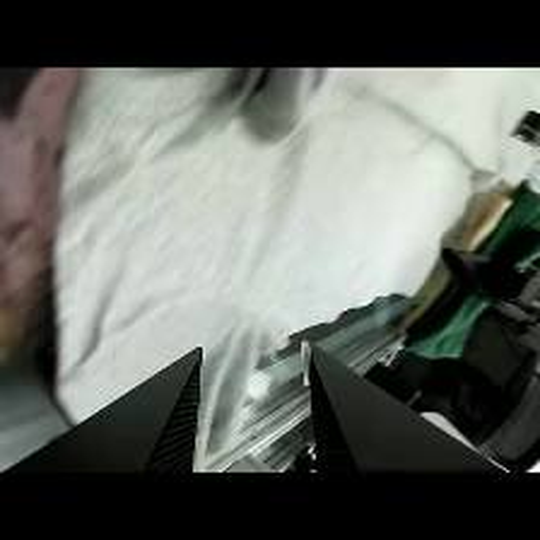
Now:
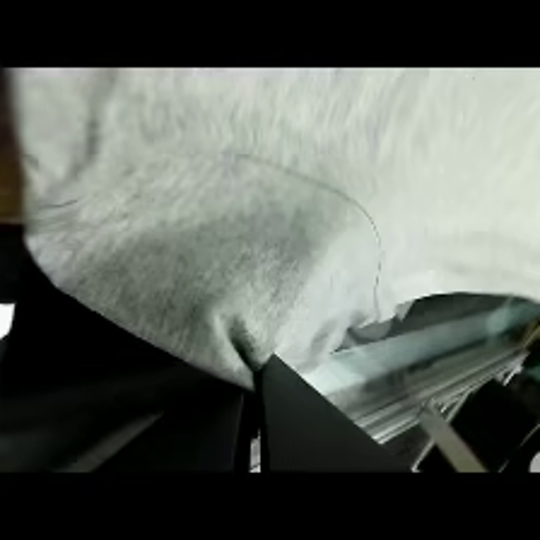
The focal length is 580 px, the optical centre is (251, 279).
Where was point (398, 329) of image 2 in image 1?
[293, 348]
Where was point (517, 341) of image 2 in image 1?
[395, 327]
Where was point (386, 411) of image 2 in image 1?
[288, 406]
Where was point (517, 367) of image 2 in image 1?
[398, 347]
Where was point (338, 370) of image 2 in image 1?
[247, 389]
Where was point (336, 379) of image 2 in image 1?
[246, 395]
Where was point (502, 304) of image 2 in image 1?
[379, 307]
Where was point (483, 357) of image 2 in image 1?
[368, 346]
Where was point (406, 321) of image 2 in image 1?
[298, 342]
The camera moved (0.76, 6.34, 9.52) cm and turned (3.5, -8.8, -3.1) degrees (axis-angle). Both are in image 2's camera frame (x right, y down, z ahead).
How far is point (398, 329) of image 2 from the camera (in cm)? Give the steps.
Same point in image 1: (293, 348)
Lens distortion: small
Corrected for the turn = (293, 348) rotated by (-3.5, 8.8, 3.1) degrees = (380, 391)
Shift in y = 391 - 329 = 62 px
Pixels from centre = 391 - 279 = 112 px
Depth = (focal length × move down - pixels from centre × move ahead) / shift = (580 × 6.34 - 112 × 9.52) / 62 = (3677.2 - 1066.24) / 62 = 2610.96 / 62 = 42.1 cm
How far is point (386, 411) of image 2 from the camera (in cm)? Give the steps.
Same point in image 1: (288, 406)
Lens distortion: small
Corrected for the turn = (288, 406) rotated by (-3.5, 8.8, 3.1) degrees = (372, 451)
Shift in y = 451 - 411 = 40 px
Pixels from centre = 451 - 279 = 172 px
Depth = (focal length × move down - pixels from centre × move ahead) / shift = (580 × 6.34 - 172 × 9.52) / 40 = (3677.2 - 1637.44) / 40 = 2039.76 / 40 = 51.0 cm
